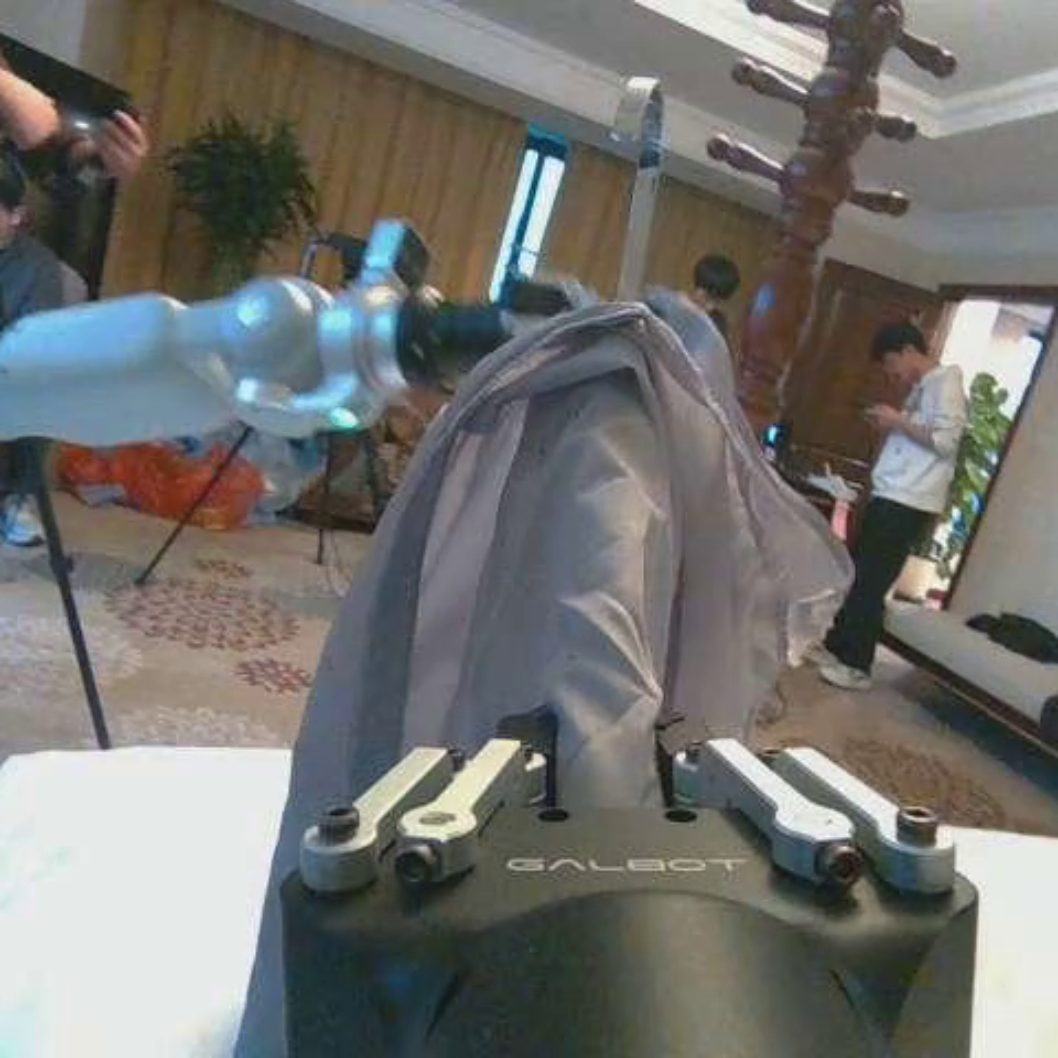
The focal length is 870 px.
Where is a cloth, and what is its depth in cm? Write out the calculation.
Location: (889, 530)
Edges: (838, 659), (903, 505)
Apparent span = √((903 - 838)² + (659 - 505)²) = 167 px
Real span ≈ 76.5 cm
Depth = focal length · real span / apparent span = 870 · 76.5 / 167 = 398.5 cm
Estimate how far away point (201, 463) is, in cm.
356.5
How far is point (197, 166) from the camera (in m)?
4.244
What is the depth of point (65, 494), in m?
3.405
